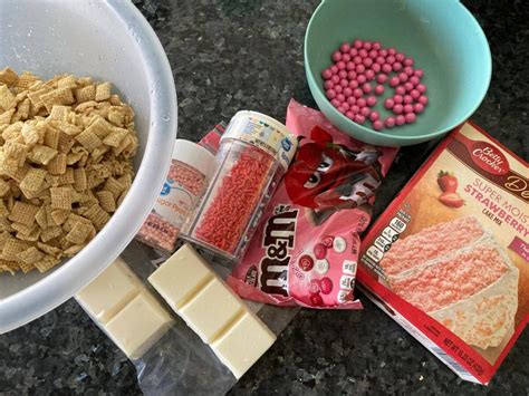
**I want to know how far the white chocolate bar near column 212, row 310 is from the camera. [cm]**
The camera is 62.9 cm from the white chocolate bar near column 212, row 310.

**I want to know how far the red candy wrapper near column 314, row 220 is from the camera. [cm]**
The camera is 66.7 cm from the red candy wrapper near column 314, row 220.

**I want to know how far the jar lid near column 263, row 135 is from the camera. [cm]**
The camera is 65.1 cm from the jar lid near column 263, row 135.

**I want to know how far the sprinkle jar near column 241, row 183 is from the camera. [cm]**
The camera is 65.0 cm from the sprinkle jar near column 241, row 183.

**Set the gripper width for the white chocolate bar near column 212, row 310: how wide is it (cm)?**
About 4.3 cm.

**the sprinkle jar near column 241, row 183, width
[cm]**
I'd say 4.9 cm.

